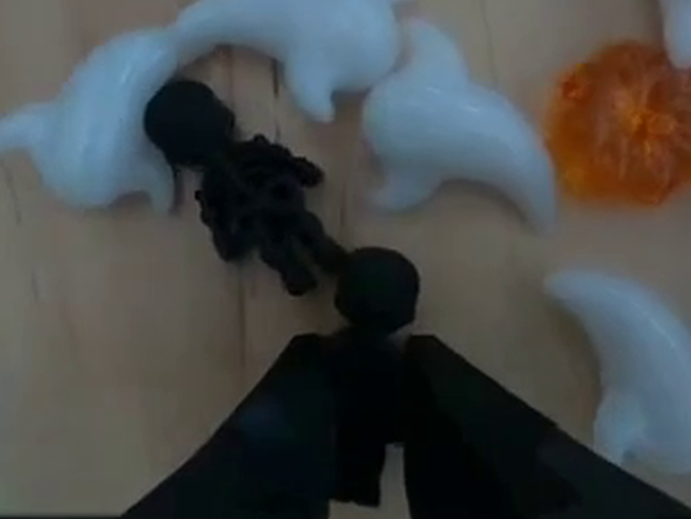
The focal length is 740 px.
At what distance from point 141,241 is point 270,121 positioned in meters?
0.026

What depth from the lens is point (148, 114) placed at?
0.101 meters

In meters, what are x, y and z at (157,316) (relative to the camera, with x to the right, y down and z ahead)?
(-0.028, 0.008, 0.110)

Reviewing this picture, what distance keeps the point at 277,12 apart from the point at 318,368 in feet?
0.158

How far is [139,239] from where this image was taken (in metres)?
0.109

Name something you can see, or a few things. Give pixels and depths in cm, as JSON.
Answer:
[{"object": "round knob", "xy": [379, 291], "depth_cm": 10.0}, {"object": "black skeleton trinket", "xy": [268, 200], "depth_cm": 10.0}]

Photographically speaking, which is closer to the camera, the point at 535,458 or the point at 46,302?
the point at 535,458

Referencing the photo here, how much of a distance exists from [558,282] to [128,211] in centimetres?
6.4

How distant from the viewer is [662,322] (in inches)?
4.19

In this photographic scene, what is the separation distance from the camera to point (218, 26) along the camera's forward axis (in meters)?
0.101

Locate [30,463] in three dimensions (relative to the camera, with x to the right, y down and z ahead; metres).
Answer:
(-0.047, 0.031, 0.109)

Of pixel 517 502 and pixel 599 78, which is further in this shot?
pixel 599 78

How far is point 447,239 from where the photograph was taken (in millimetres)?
110

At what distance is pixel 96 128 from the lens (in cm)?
9.9

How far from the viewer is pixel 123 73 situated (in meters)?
0.101

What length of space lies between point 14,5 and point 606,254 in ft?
0.314

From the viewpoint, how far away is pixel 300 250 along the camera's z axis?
0.332ft
